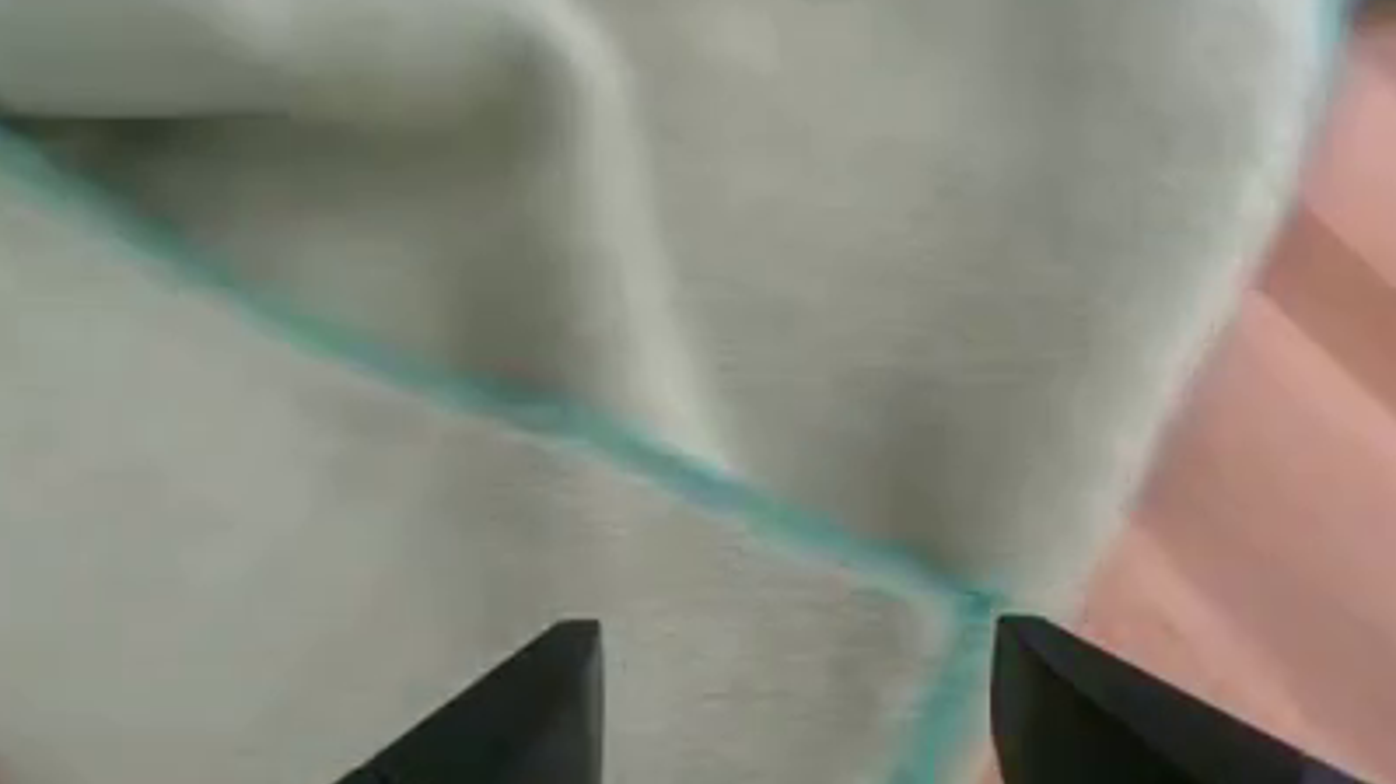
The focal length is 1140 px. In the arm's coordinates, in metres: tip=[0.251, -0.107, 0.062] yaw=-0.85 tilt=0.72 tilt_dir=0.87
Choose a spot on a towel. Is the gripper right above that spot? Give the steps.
Towel: pixel (306, 260)
Where the gripper would land: (828, 756)
Error right in the image ~ -0.097 m
Error up in the image ~ 0.094 m
Image right, in the arm's axes = (cos(yaw), sin(yaw)) = (cos(-0.85), sin(-0.85)) = (0.660, -0.751)
Image up, in the arm's axes = (-sin(yaw), cos(yaw)) = (0.751, 0.660)
Move = error right * image right + error up * image up = -0.097 * (0.660, -0.751) + 0.094 * (0.751, 0.660) = (0.007, 0.135) m
Target = tip + move = (0.251, -0.107) + (0.007, 0.135) = (0.258, 0.028) m
Length of the move = sqrt(0.007**2 + 0.135**2) = 0.135 m
Lined up (within 0.02 m)? 0.135 >= 0.02, so no
